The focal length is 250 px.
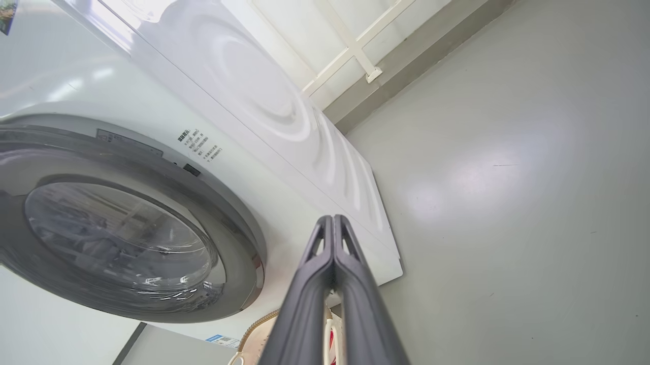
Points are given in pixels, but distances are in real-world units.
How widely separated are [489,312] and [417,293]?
5.09 inches

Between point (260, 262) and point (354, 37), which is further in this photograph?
point (354, 37)

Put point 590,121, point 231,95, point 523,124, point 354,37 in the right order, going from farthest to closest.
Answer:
point 354,37
point 523,124
point 590,121
point 231,95

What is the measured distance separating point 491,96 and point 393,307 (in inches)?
23.95

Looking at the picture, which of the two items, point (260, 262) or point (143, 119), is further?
point (260, 262)

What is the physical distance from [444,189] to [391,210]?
0.144 m

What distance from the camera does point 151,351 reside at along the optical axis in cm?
127.1

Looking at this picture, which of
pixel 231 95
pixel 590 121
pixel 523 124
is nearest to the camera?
pixel 231 95

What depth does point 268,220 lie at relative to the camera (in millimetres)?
394

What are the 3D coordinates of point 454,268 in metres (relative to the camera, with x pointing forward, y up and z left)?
(0.465, -0.167, -0.249)

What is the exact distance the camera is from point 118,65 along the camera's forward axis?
0.824 feet

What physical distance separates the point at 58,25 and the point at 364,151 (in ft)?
2.764

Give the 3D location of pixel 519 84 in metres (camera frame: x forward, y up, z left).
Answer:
(0.619, 0.244, -0.503)

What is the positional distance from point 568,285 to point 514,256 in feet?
0.263

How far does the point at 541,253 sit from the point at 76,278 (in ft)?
2.745

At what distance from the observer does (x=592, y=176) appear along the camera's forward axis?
1.286ft

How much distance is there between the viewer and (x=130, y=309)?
505 mm

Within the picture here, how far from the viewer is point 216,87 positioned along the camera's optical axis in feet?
1.136

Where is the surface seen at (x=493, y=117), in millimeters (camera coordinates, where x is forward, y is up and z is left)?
(618, 158, -432)

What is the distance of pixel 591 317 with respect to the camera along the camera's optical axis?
29.8cm

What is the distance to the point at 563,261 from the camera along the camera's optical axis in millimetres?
355

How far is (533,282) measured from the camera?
36.6 centimetres

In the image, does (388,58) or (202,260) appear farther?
(388,58)
